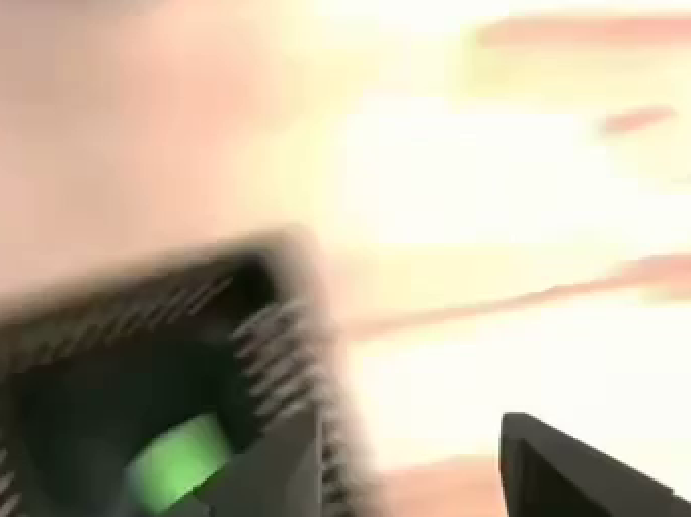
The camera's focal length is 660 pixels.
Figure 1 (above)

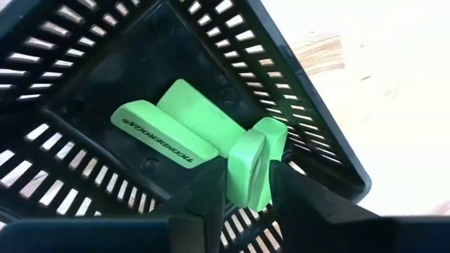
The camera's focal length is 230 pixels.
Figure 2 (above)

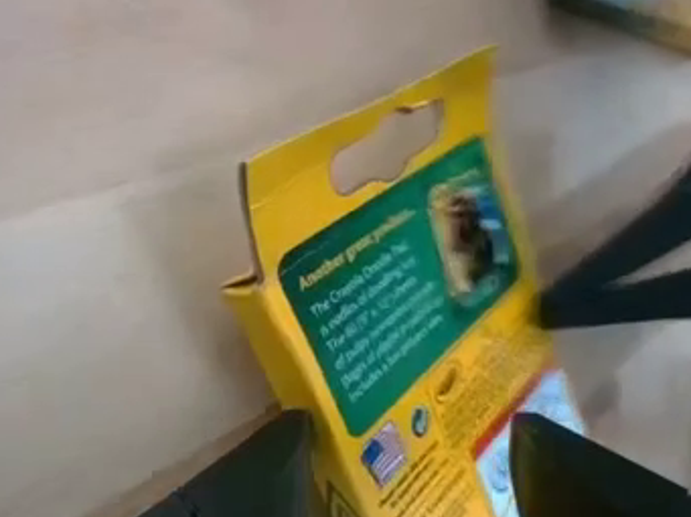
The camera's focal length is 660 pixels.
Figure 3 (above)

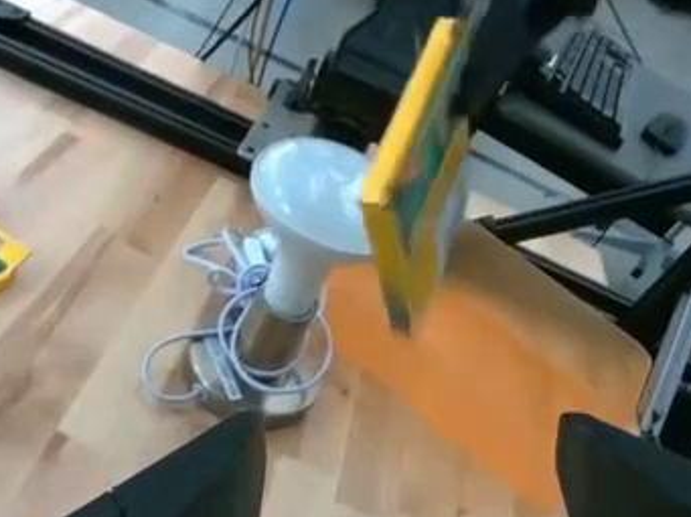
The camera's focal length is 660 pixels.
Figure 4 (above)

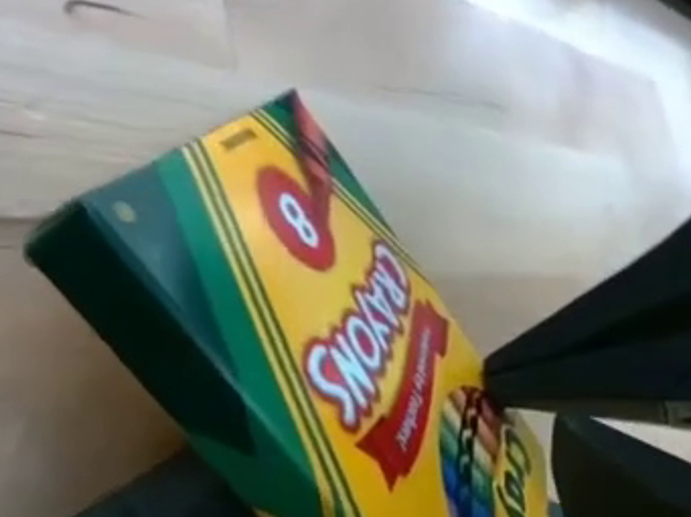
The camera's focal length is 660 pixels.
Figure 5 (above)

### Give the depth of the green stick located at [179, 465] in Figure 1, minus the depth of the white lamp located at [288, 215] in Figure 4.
-12 cm.

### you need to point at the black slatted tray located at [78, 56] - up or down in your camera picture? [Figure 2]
Up.

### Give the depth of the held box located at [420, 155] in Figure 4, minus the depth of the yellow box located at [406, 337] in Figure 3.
8 cm.

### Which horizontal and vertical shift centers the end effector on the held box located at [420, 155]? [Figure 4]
Right 1 cm; up 3 cm.

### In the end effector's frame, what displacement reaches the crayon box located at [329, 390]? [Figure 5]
Left 1 cm; up 2 cm; back 2 cm.

